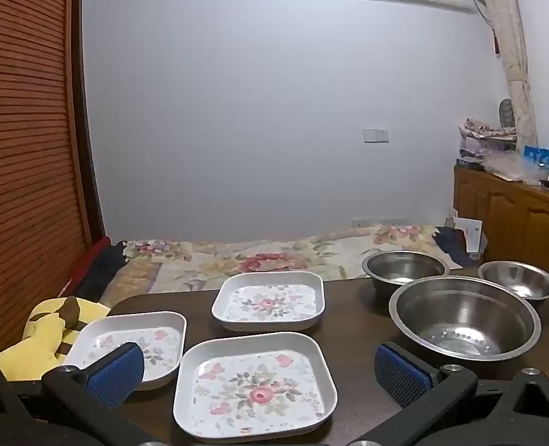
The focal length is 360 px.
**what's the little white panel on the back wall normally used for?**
switching lights on and off

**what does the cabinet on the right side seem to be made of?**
wood

**Compute the depth of the dark table at (356, 314) in camera coordinates. Measure in cm. Round it.**
47cm

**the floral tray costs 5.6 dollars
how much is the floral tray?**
5.6 dollars

**What depth does the camera see pixel (259, 48) at (cm)? Round it.**
215cm

**Give me the depth of pixel (285, 320). Measure in cm. Round it.**
46cm

**So how far is pixel (15, 132) from the dark table at (356, 314) (cm)? Round it.**
107cm

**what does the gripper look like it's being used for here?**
it looks like it's about to move or sort the dishes on the table.

